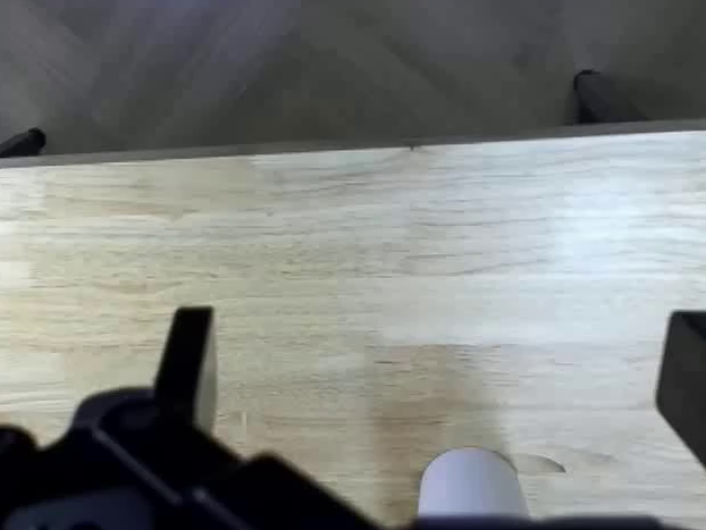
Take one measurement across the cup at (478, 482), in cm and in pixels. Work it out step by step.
Physical size ≈ 6.6 cm
Opposite edges: (420, 482), (519, 482)
Apparent size = 519 − 420 = 99 px
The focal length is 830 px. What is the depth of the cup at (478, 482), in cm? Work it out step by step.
Distance = focal length × physical size ÷ apparent size = 830 × 6.6 ÷ 99 = 55.3 cm
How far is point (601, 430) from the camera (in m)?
0.567
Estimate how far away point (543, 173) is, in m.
0.509
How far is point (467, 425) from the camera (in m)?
0.580
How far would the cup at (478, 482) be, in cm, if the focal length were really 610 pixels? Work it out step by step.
Distance = focal length × physical size ÷ apparent size = 610 × 6.6 ÷ 99 = 40.7 cm
